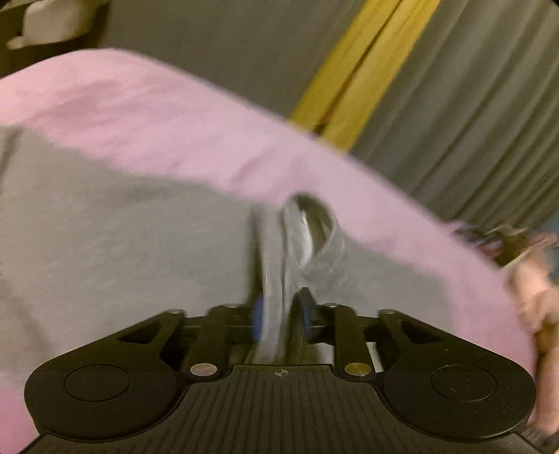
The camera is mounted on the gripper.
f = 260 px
depth check: the surface at <488, 141> beyond the surface at <86, 206>? Answer yes or no.
yes
Checking: how far is the surface at <222, 73> from my camera right now? Tell me briefly.
About 99.9 centimetres.
Is the surface at <417, 109> nearer than 200 centimetres to the camera or not? Answer yes or no.
yes
Range to the surface at <253, 119>? Tell me briefly.
Estimated at 43.6 centimetres.
